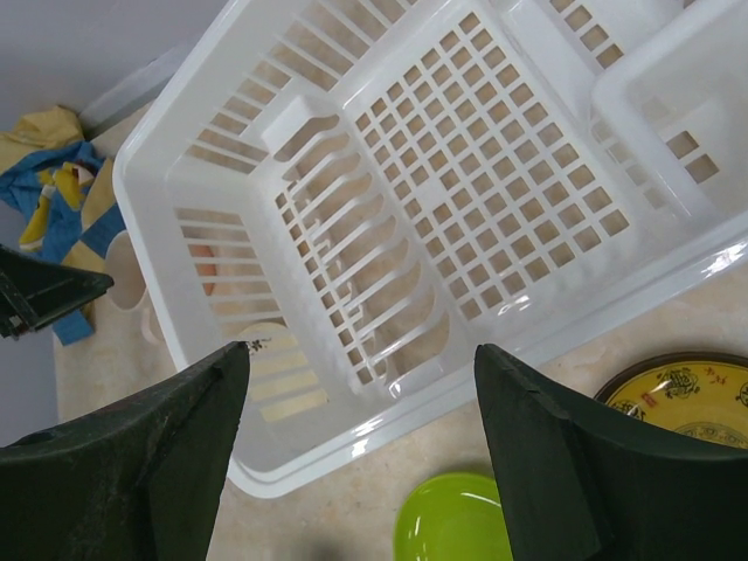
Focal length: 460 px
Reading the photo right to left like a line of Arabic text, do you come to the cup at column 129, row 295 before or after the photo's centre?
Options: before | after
after
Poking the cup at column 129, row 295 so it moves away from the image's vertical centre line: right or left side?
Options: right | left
right
